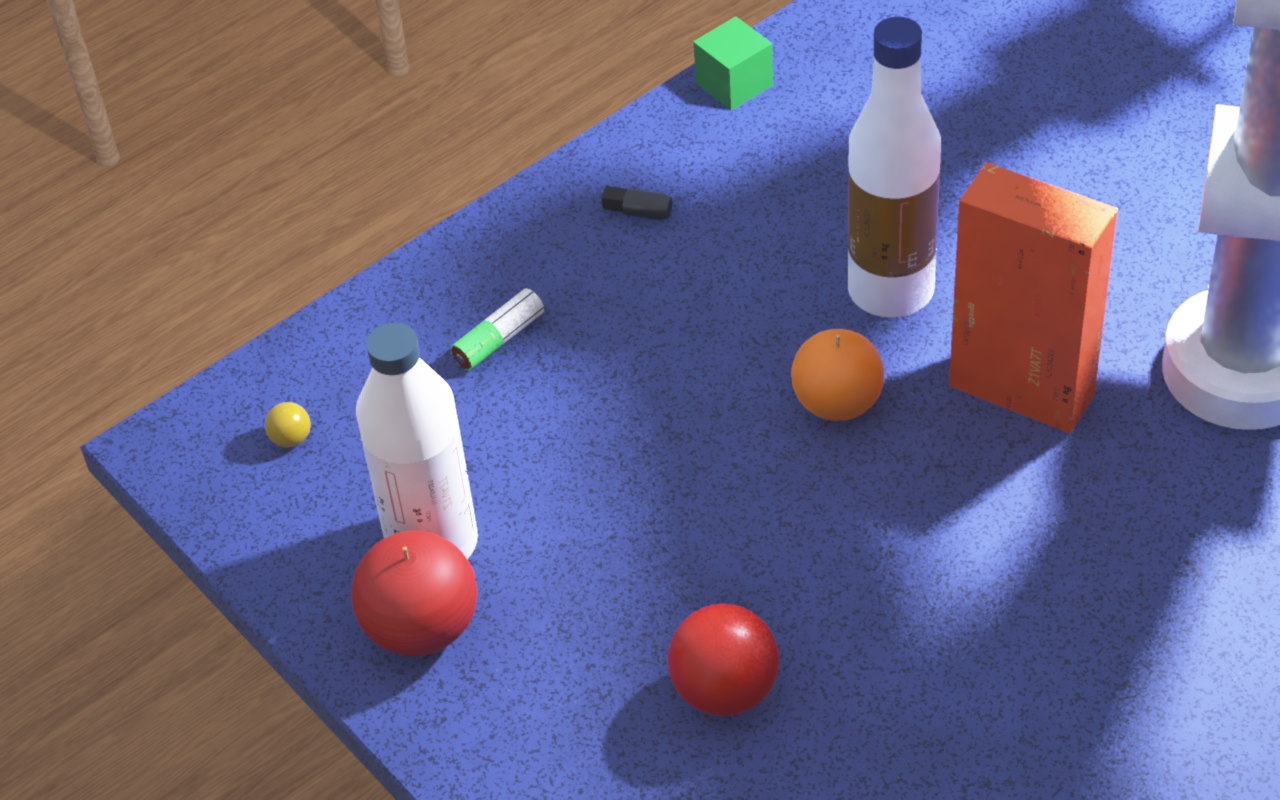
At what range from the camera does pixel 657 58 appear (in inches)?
122.90

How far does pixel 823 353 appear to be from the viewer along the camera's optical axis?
160.8 centimetres

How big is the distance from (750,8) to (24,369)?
1025mm

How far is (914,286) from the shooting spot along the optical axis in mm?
1680

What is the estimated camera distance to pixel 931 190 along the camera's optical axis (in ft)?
5.318

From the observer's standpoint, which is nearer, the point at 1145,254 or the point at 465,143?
the point at 1145,254

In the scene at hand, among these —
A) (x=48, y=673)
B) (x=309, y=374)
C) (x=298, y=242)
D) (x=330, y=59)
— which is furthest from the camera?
(x=330, y=59)

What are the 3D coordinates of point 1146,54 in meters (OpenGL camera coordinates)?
(0.380, 0.259, -1.856)

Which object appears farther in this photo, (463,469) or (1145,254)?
(1145,254)

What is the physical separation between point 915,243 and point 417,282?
1.166 feet

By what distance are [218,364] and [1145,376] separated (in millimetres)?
631

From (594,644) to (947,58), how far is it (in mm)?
587

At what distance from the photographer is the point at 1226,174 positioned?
1.478 metres

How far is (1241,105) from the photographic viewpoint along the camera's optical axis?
1.441m

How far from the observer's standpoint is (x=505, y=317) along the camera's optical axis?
5.551 feet

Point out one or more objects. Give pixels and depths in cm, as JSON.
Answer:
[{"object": "bottle", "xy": [413, 442], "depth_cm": 147.8}]

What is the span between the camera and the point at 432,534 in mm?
1523

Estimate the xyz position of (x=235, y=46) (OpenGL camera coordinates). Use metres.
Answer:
(-0.521, 0.455, -3.184)
